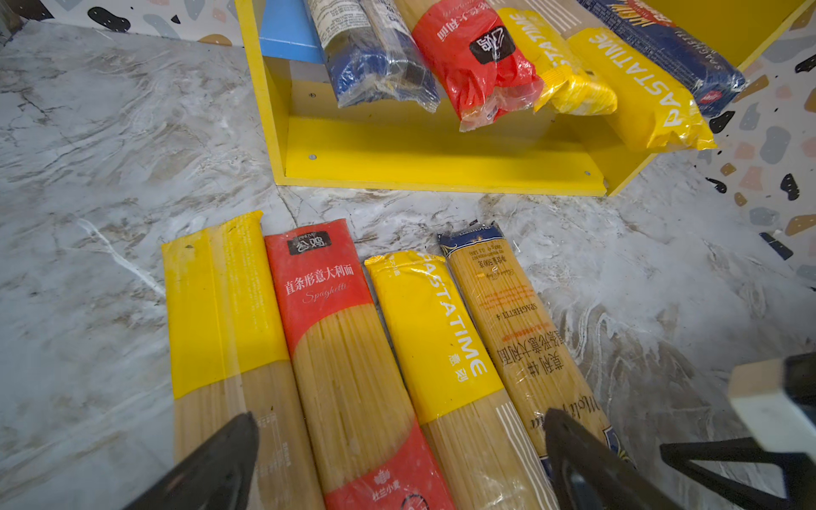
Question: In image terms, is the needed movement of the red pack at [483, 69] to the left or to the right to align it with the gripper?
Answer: Left

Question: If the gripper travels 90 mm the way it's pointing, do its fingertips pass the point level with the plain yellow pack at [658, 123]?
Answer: Nope

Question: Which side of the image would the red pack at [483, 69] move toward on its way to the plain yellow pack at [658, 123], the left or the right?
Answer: Right

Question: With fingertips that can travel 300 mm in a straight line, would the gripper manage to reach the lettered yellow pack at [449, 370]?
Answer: Yep

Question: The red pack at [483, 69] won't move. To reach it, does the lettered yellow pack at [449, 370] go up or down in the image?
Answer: Up

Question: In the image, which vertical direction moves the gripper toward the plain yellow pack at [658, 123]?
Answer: Up

